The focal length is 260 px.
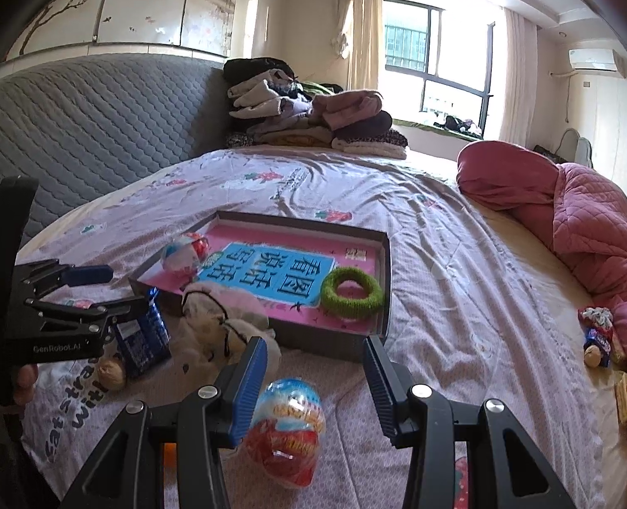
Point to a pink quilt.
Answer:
(590, 210)

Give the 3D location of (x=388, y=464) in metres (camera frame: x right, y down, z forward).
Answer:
(0.053, 0.147, 0.130)

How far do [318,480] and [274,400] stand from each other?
70 mm

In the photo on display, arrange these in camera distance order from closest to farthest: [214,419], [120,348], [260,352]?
[214,419] → [260,352] → [120,348]

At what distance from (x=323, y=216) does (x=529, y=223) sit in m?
0.625

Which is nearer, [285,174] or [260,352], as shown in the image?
[260,352]

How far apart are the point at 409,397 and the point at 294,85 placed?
1694 millimetres

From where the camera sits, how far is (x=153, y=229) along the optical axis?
420mm

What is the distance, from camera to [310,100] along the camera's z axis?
1.449 metres

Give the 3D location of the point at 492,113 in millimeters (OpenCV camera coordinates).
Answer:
(2284, -1905, 2339)

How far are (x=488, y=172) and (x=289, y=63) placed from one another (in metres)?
2.615

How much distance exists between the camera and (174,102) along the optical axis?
893mm

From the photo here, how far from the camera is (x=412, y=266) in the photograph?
14.24 inches

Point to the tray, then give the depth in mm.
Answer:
[340, 344], 211 mm

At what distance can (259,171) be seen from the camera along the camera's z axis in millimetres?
737

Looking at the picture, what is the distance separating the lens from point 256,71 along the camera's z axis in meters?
1.197

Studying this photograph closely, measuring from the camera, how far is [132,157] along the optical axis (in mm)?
741

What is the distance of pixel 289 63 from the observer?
7.462 ft

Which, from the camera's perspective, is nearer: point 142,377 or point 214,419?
point 214,419
